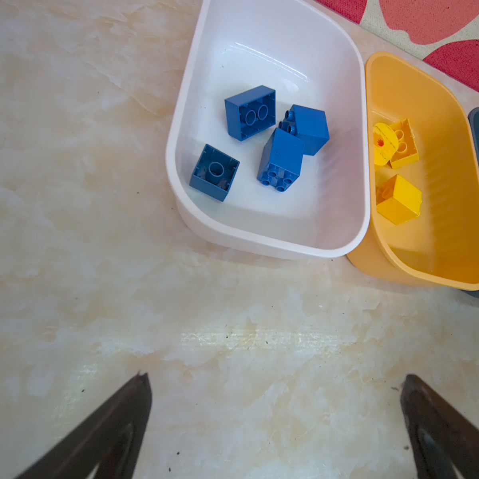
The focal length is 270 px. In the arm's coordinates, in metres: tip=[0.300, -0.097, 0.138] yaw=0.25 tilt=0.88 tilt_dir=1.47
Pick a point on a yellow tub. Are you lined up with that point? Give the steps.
Yellow tub: pixel (436, 250)
Spot straight below the gripper: (209, 361)
Error right in the picture ~ 0.267 m
Error up in the picture ~ 0.109 m
Picture right, in the arm's axes = (cos(yaw), sin(yaw)) = (cos(0.25), sin(0.25)) = (0.969, 0.247)
Picture up, in the arm's axes = (-sin(yaw), cos(yaw)) = (-0.247, 0.969)
Move = error right * picture right + error up * picture up = 0.267 * (0.969, 0.247) + 0.109 * (-0.247, 0.969) = (0.232, 0.172) m
Goal = tip + move = (0.300, -0.097) + (0.232, 0.172) = (0.532, 0.075) m
Distance to move = sqrt(0.232**2 + 0.172**2) = 0.289 m
Lined up (within 0.02 m)? 0.289 >= 0.02, so no
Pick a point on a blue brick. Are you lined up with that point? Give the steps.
Blue brick: pixel (250, 108)
Spot straight below the gripper: (209, 361)
Error right in the picture ~ 0.018 m
Error up in the picture ~ 0.206 m
Picture right, in the arm's axes = (cos(yaw), sin(yaw)) = (cos(0.25), sin(0.25)) = (0.969, 0.247)
Picture up, in the arm's axes = (-sin(yaw), cos(yaw)) = (-0.247, 0.969)
Move = error right * picture right + error up * picture up = 0.018 * (0.969, 0.247) + 0.206 * (-0.247, 0.969) = (-0.033, 0.204) m
Goal = tip + move = (0.300, -0.097) + (-0.033, 0.204) = (0.267, 0.107) m
Distance to move = sqrt((-0.033)**2 + 0.204**2) = 0.207 m
Lined up (within 0.02 m)? 0.207 >= 0.02, so no
